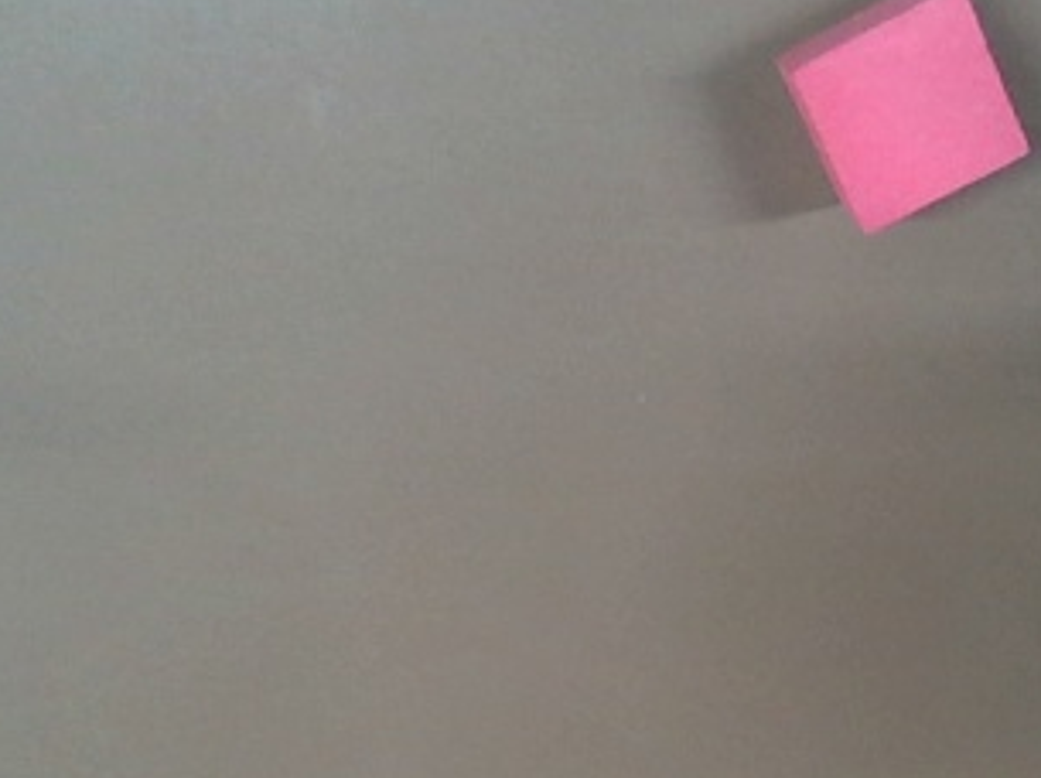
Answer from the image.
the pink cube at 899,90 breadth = 0.06 metres.
